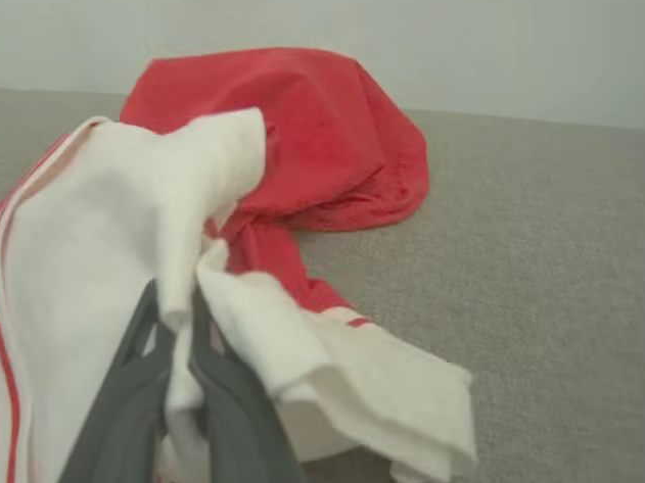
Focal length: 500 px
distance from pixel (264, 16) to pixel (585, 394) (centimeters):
51.7
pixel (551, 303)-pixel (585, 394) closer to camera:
pixel (585, 394)
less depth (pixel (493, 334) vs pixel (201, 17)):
pixel (493, 334)
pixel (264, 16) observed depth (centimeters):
58.0
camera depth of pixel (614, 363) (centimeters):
20.8
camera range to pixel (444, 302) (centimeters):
22.5
